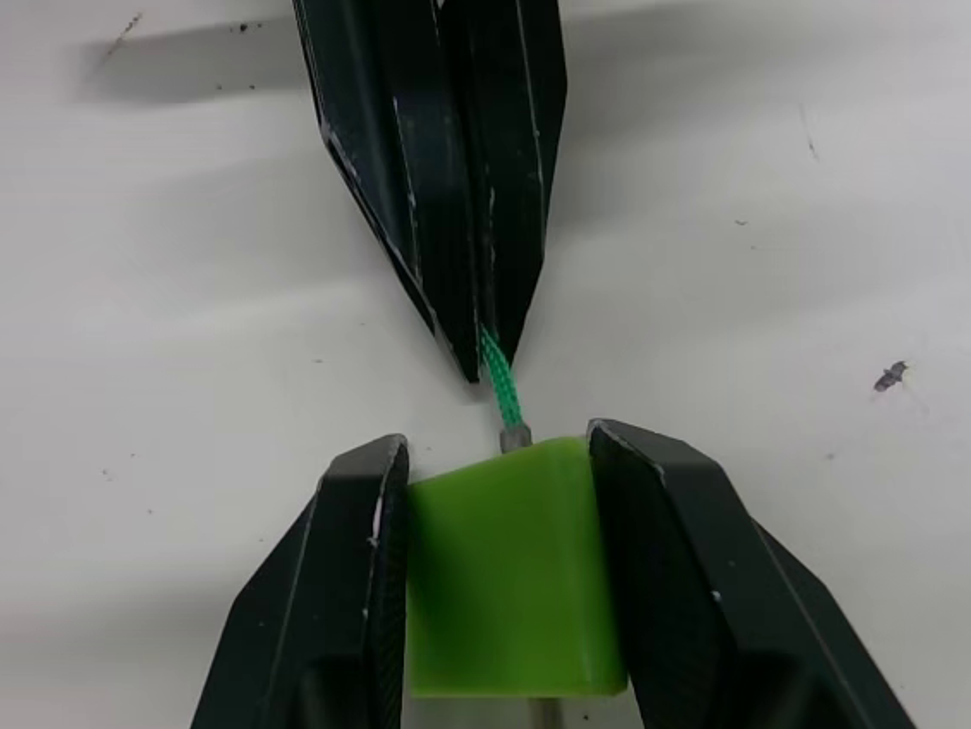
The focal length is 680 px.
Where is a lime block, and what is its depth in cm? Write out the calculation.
Position in the image: (511, 559)
Endpoints: (498, 460), (520, 694)
Size in the image = sqrt((520 - 498)**2 + (694 - 460)**2) = 235 px
Real size ~ 2.8 cm
Distance from the camera = focal length * real size / size in the image = 680 * 2.8 / 235 = 8.1 cm
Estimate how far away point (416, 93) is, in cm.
8.5
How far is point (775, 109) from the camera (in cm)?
12.7
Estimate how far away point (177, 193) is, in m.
0.119
